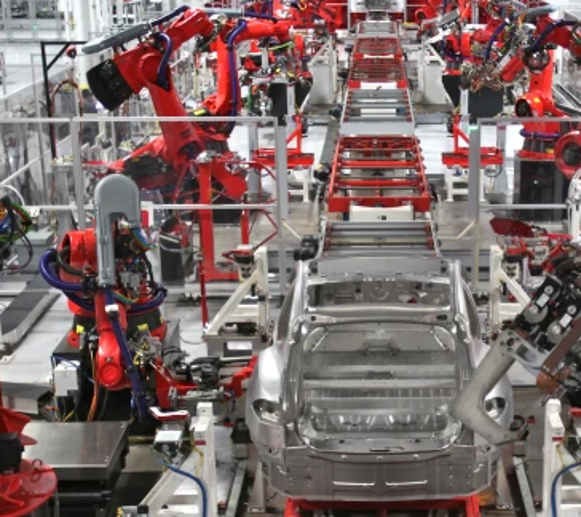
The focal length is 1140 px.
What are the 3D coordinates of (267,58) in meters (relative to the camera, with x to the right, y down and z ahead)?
(-0.31, -2.76, 15.90)

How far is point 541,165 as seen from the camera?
1306 centimetres

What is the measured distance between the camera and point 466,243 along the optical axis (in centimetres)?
1197

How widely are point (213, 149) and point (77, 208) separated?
9.01ft

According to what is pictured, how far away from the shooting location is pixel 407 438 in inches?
223

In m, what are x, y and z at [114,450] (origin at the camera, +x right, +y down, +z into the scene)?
(-1.02, 1.12, 6.64)

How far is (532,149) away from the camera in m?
13.2

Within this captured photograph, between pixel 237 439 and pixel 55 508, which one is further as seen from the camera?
pixel 237 439

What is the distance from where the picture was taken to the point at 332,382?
241 inches

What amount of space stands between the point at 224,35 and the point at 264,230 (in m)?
2.29

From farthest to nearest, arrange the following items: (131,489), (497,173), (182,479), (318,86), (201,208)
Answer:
1. (318,86)
2. (497,173)
3. (201,208)
4. (131,489)
5. (182,479)

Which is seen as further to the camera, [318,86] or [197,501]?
[318,86]

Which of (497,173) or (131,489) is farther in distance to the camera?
(497,173)

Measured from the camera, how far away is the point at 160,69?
9.99 m

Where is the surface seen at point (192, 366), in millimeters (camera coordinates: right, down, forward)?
(-599, 659, 6985)

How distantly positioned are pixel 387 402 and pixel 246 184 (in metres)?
5.46

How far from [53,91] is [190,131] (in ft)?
8.01

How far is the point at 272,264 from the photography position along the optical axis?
11.5m

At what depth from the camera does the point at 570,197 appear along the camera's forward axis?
9457 mm

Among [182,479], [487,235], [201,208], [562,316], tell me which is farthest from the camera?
[487,235]

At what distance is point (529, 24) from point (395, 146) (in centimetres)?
222

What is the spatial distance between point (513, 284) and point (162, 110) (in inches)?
150

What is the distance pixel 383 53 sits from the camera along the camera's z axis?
842 inches
